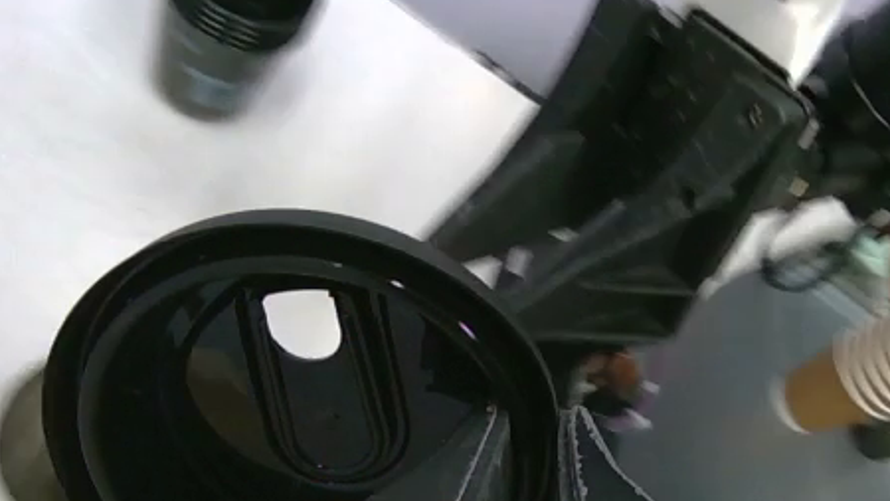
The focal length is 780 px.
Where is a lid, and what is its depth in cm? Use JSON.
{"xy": [192, 430], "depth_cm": 15.5}
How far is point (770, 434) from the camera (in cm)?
75.5
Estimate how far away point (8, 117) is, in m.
0.452
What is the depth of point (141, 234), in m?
0.471
